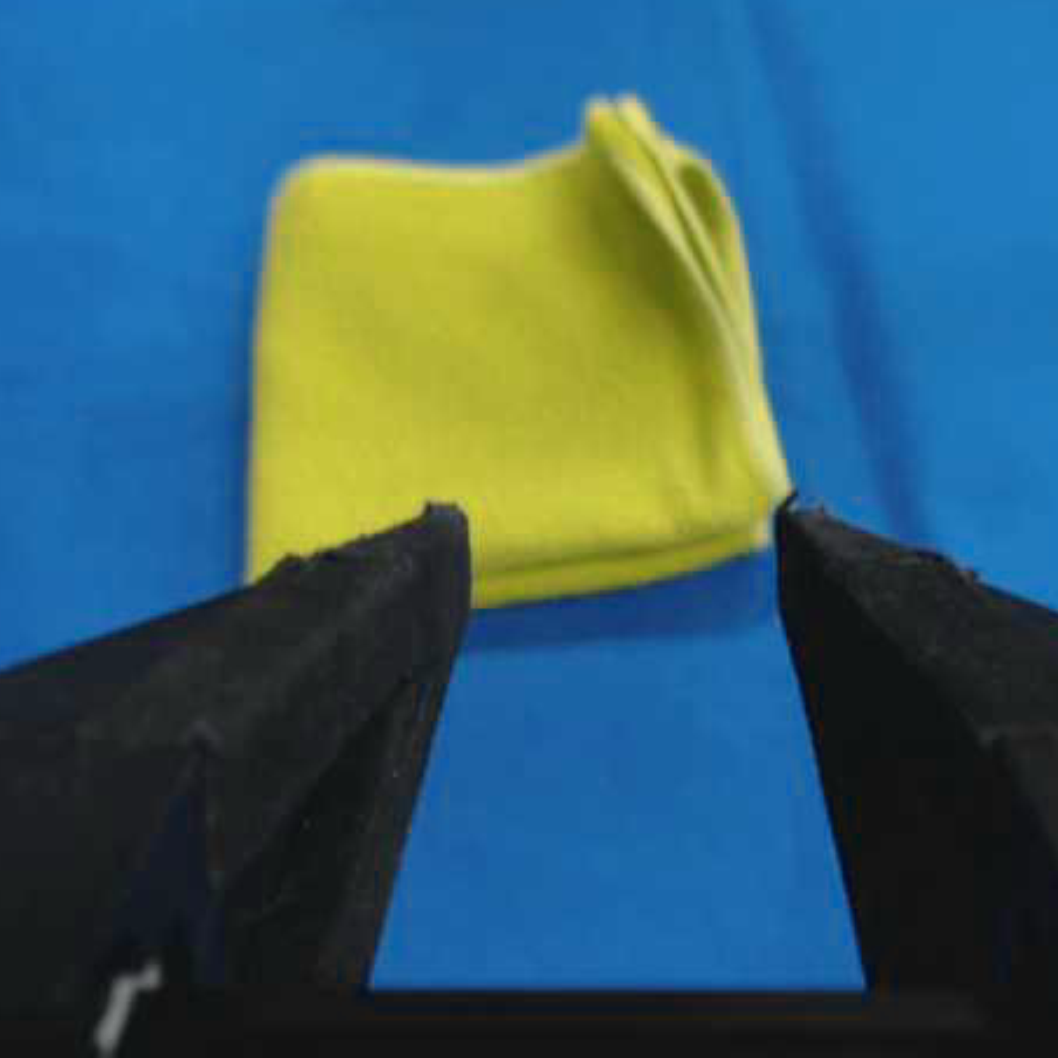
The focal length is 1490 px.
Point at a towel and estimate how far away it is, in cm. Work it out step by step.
Pixel: (520, 345)
Opposite edges: (253, 412), (752, 315)
Apparent size = √((752 - 253)² + (412 - 315)²) = 508 px
Physical size ≈ 14.4 cm
Distance from the camera = focal length × physical size / apparent size = 1490 × 14.4 / 508 = 42.2 cm
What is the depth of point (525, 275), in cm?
43.5
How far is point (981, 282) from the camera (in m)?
0.440
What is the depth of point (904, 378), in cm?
42.6
